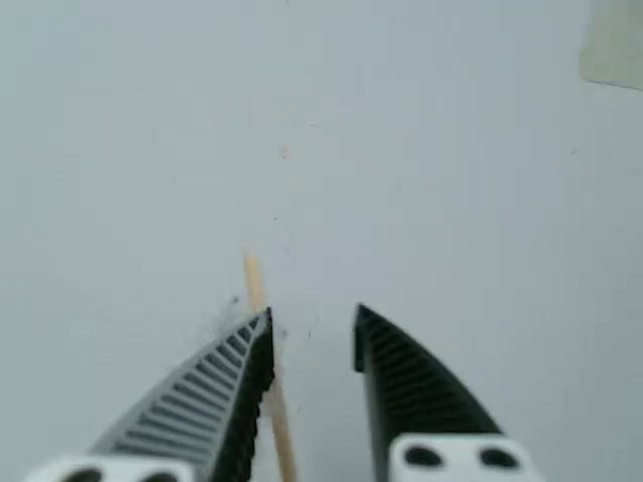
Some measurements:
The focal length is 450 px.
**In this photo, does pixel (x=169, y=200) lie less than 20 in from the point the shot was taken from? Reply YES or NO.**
YES

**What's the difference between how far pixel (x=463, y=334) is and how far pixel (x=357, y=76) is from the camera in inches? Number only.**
1.7

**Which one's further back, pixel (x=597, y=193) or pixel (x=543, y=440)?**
pixel (x=543, y=440)

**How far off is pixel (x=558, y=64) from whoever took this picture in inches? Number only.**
10.5

